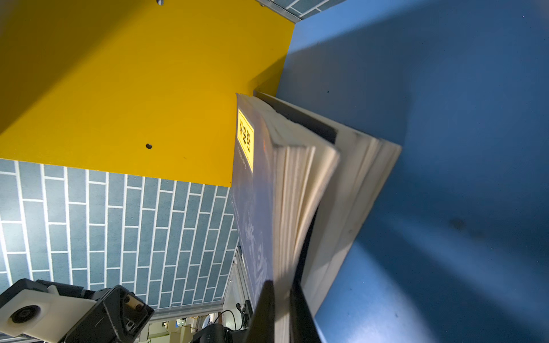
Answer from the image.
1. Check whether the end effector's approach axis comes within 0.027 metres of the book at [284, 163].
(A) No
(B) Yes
A
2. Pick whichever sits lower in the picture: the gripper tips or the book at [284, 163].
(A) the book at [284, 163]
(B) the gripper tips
B
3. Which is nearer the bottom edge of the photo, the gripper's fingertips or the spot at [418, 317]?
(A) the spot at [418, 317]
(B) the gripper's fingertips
A
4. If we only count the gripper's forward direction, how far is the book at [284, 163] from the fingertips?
0.5 centimetres.
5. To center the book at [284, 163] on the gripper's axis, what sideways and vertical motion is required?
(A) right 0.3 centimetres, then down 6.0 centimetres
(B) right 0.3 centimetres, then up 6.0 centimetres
B
